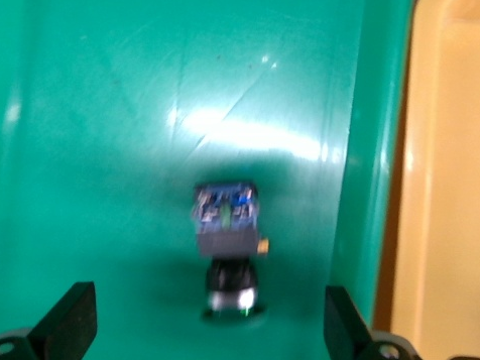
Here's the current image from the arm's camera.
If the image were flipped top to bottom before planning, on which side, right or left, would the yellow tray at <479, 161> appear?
right
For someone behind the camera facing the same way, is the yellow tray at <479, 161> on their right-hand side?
yes
